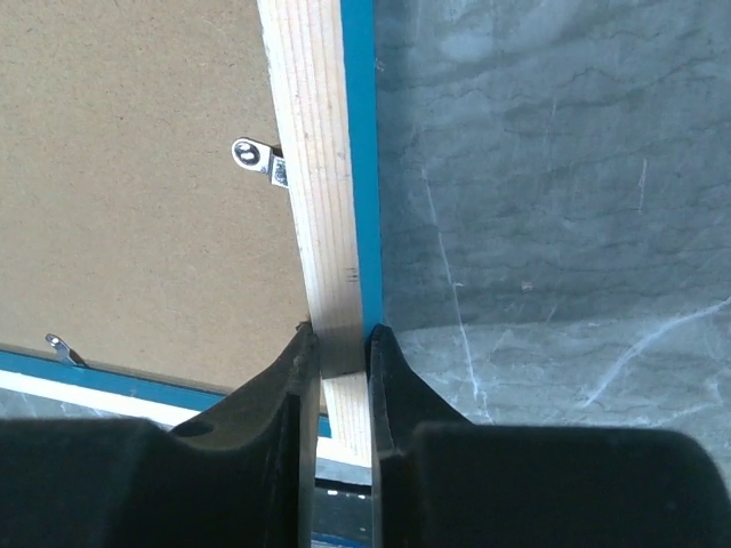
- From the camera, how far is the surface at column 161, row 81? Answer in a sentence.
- From where the picture was taken, the surface at column 161, row 81 is about 11.4 centimeters away.
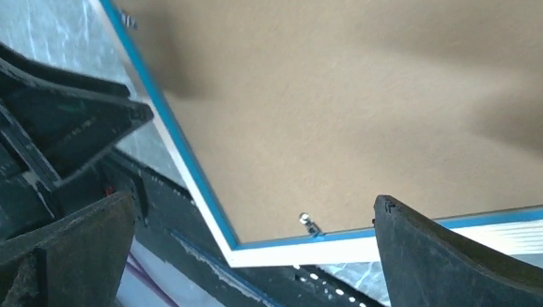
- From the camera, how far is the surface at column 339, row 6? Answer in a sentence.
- From where the picture was taken, the surface at column 339, row 6 is about 19.8 centimeters away.
